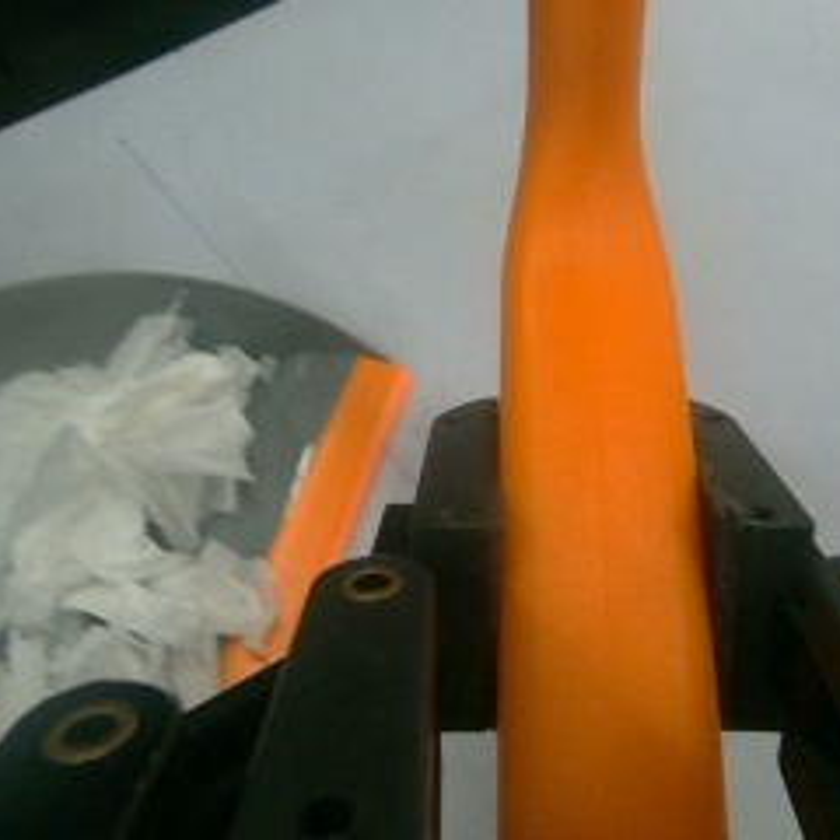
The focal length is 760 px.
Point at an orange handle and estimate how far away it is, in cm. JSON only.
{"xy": [610, 743], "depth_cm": 7.3}
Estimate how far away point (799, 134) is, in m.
0.271
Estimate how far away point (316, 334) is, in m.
0.241
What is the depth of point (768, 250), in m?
0.241
